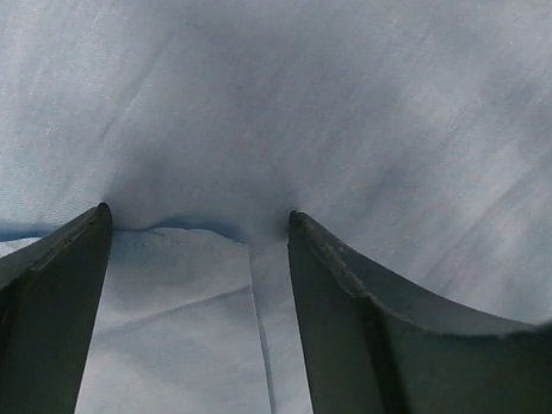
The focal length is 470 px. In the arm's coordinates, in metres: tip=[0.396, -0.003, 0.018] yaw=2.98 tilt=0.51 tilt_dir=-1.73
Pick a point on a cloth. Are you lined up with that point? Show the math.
Cloth: at (209, 54)
Spot straight below the gripper: (199, 209)
Gap right in the image ≈ 0.004 m
Gap up in the image ≈ 0.051 m
Image right, in the arm's axes = (cos(yaw), sin(yaw)) = (cos(2.98), sin(2.98)) = (-0.987, 0.161)
Image up, in the arm's axes = (-sin(yaw), cos(yaw)) = (-0.161, -0.987)
Move = gap right × image right + gap up × image up = 0.004 × (-0.987, 0.161) + 0.051 × (-0.161, -0.987) = (-0.012, -0.050) m
Target = tip + move = (0.396, -0.003) + (-0.012, -0.050) = (0.384, -0.053) m
Distance to move = √((-0.012)² + (-0.050)²) = 0.051 m
Lined up (within 0.02 m)? 0.051 ≥ 0.02, so no
